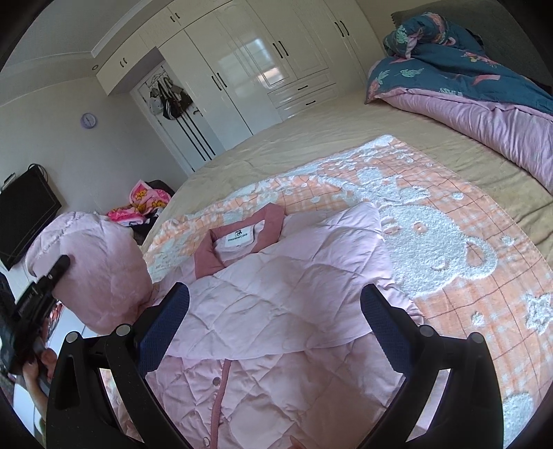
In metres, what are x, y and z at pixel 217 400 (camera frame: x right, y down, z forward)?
(-0.077, 0.232, 0.205)

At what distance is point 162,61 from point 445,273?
363.9 centimetres

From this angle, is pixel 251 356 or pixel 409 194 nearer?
pixel 251 356

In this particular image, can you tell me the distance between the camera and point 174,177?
118.27 inches

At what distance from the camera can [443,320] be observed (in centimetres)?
17.1

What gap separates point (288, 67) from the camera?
1.917 m

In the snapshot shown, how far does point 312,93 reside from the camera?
2104 mm

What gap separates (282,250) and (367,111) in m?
0.912

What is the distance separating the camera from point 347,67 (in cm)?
186.3

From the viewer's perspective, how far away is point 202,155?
3129mm

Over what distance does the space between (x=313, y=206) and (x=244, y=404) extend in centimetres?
41.2

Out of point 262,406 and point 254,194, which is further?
point 254,194

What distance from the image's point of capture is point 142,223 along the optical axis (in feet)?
5.242

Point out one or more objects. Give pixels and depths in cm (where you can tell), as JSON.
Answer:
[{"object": "pale pink quilted jacket", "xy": [287, 297], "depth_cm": 26.1}, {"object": "orange bear-pattern blanket", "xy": [467, 276]}]

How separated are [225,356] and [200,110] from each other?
2.688m

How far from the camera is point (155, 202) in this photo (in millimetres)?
2013

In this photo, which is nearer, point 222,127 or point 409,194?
point 409,194

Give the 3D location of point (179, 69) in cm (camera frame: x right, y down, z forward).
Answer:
(-115.6, -190.3, 184.7)
